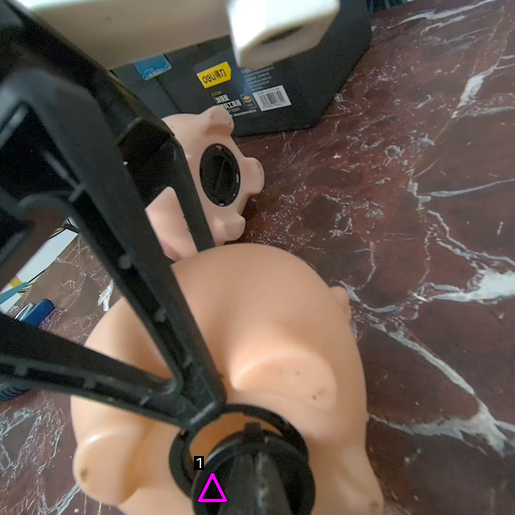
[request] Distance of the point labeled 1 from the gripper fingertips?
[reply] 1.3 cm.
